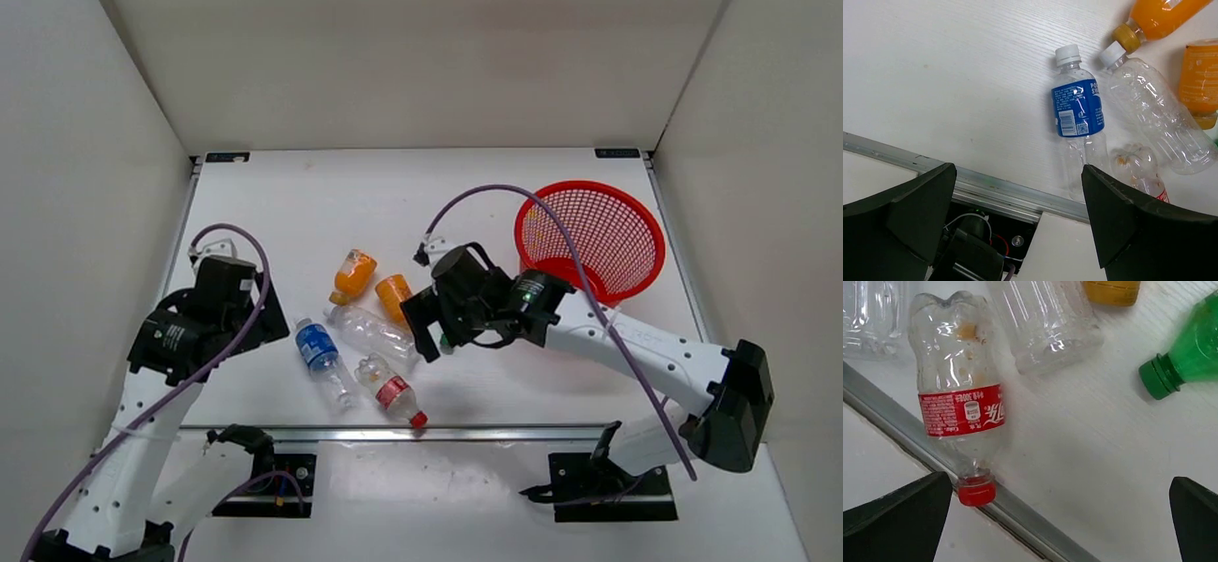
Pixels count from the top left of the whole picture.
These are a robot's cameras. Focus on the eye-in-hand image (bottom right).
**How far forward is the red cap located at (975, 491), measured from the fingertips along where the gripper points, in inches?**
about 3.0 inches

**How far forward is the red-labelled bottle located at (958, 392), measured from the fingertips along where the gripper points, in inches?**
about 4.4 inches

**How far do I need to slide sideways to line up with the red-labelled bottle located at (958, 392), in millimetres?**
78 millimetres left

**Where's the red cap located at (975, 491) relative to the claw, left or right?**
left

